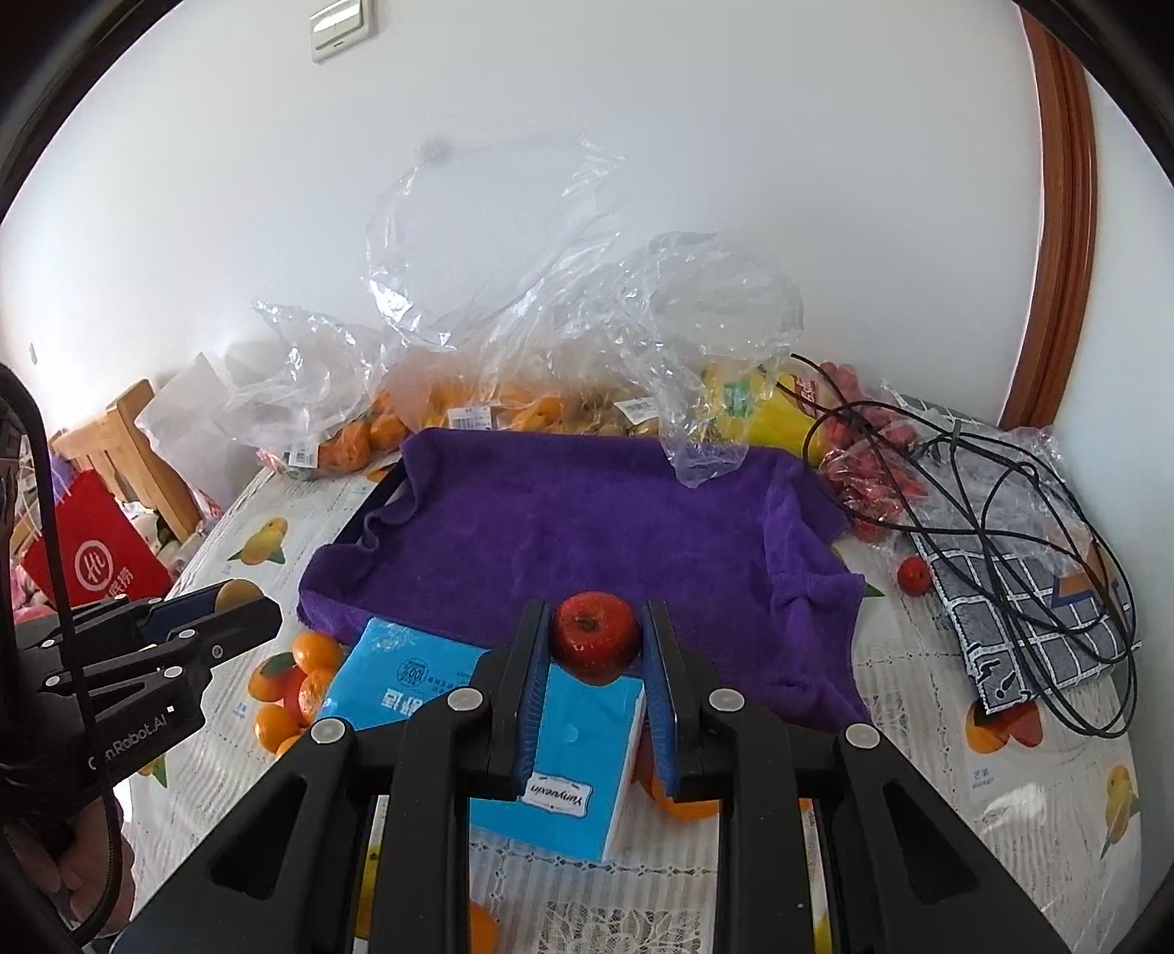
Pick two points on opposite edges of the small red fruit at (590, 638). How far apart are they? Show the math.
Physical size ≈ 2.3 cm
Edges: (565, 670), (623, 600)
Size in the image = √((623 - 565)² + (670 - 600)²) = 91 px
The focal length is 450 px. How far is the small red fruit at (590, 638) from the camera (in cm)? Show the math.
Distance = focal length × physical size / size in the image = 450 × 2.3 / 91 = 11.4 cm
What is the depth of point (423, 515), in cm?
36.4
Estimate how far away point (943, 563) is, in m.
0.253
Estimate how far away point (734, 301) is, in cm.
22.5
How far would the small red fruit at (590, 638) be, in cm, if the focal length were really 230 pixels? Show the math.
Distance = focal length × physical size / size in the image = 230 × 2.3 / 91 = 5.8 cm
